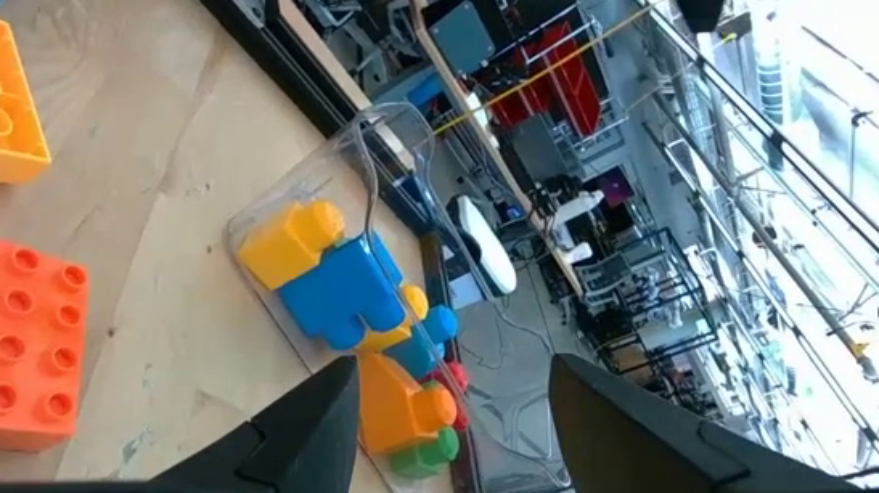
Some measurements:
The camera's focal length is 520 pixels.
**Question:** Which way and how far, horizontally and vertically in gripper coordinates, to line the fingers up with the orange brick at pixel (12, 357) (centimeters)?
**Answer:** Left by 13.3 cm and down by 2.1 cm

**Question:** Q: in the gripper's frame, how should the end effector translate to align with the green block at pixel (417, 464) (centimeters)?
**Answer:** Left by 0.2 cm and down by 17.6 cm

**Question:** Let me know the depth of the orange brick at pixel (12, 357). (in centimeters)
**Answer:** 15.9 cm

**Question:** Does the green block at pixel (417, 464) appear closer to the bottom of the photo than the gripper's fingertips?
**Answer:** Yes

